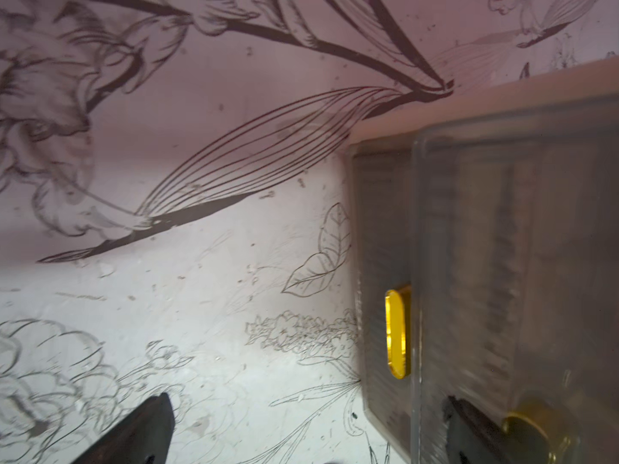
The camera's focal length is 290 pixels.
Which way to the yellow handle at (398, 348) from the tool tip, left or right?
=> right
How far in front of the tool tip does the yellow handle at (398, 348) sit along the gripper's pointing direction, ignoring sideways offset (mm)?
=> approx. 51 millimeters
